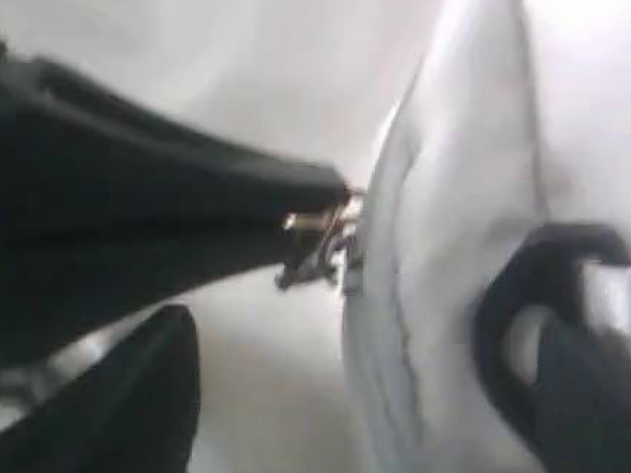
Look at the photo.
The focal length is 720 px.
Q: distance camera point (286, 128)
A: 0.248 m.
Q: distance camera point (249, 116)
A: 0.252 m.
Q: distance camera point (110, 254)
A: 0.114 m.
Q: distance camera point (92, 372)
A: 0.096 m.
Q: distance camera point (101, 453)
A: 0.084 m.
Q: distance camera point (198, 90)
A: 0.256 m.
